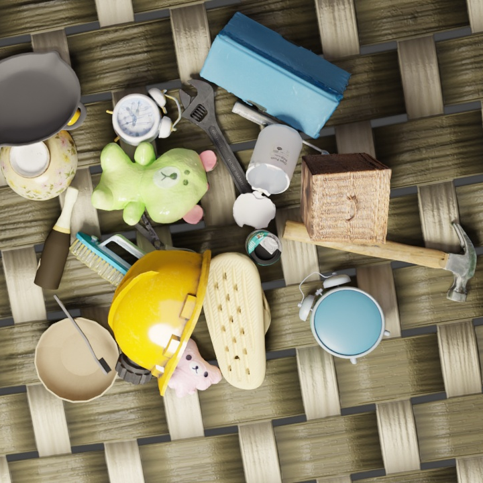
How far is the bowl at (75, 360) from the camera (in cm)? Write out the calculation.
Edges: (76, 317), (76, 402)
Real size ≈ 15.3 cm
Size in pixels = 402 - 317 = 85 px
Focal length ≈ 620 px
Depth = focal length × real size / size in pixels = 620 × 15.3 / 85 = 111.6 cm
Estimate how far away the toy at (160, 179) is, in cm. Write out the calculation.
Edges: (93, 189), (208, 189)
Real size ≈ 19.6 cm
Size in pixels = 208 - 93 = 115 px
Depth = focal length × real size / size in pixels = 620 × 19.6 / 115 = 105.7 cm
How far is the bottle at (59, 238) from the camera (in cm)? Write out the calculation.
Edges: (73, 187), (45, 289)
Real size ≈ 18.9 cm
Size in pixels = √((73 - 45)² + (289 - 187)²) = 106 px
Depth = focal length × real size / size in pixels = 620 × 18.9 / 106 = 110.5 cm
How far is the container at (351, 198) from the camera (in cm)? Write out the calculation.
Edges: (347, 153), (347, 242)
Real size ≈ 14.3 cm
Size in pixels = 242 - 153 = 89 px
Depth = focal length × real size / size in pixels = 620 × 14.3 / 89 = 99.6 cm
